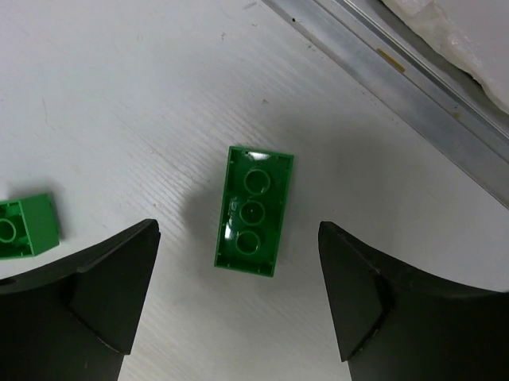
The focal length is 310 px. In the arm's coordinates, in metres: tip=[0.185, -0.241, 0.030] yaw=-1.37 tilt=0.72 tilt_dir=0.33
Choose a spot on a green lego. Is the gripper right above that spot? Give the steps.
Green lego: pixel (257, 182)
Spot straight below the gripper: (241, 220)
Error right in the picture ~ 0.008 m
Error up in the picture ~ 0.020 m
Picture right, in the arm's axes = (cos(yaw), sin(yaw)) = (cos(-1.37), sin(-1.37)) = (0.199, -0.980)
Picture up, in the arm's axes = (-sin(yaw), cos(yaw)) = (0.980, 0.199)
Move = error right * picture right + error up * picture up = 0.008 * (0.199, -0.980) + 0.020 * (0.980, 0.199) = (0.021, -0.004) m
Goal = tip + move = (0.185, -0.241) + (0.021, -0.004) = (0.206, -0.245) m
Length of the move = sqrt(0.021**2 + (-0.004)**2) = 0.021 m
Lined up (within 0.02 m)? 0.021 >= 0.02, so no
